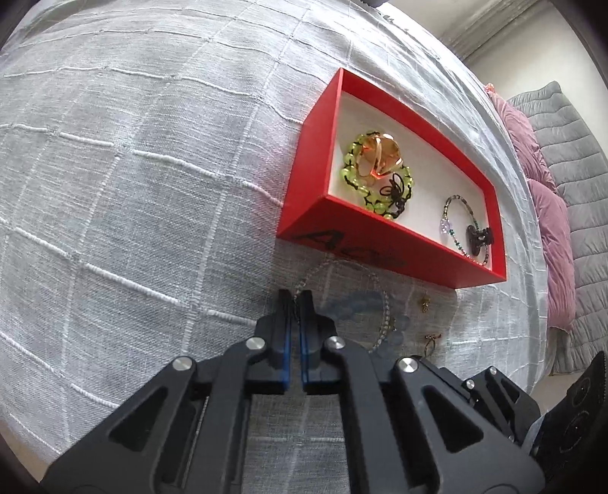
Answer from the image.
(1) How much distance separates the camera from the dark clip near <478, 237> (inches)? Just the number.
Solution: 5.4
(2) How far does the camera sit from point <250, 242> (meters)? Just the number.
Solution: 0.121
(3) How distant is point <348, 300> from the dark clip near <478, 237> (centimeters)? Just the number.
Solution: 11.5
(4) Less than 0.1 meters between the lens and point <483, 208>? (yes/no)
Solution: No
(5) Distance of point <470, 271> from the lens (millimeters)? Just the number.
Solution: 121
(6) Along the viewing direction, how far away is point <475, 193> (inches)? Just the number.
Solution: 6.2
